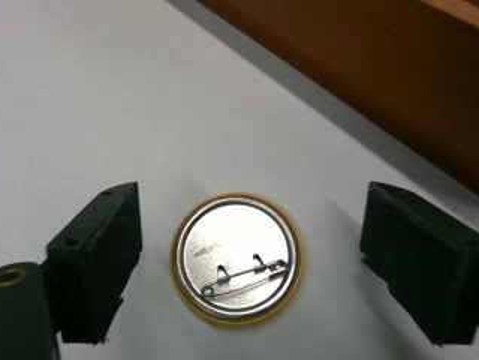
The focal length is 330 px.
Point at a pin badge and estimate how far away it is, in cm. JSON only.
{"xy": [235, 260], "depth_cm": 10.6}
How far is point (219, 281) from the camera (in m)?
0.104
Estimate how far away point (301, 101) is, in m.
0.137
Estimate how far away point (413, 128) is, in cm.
11.5
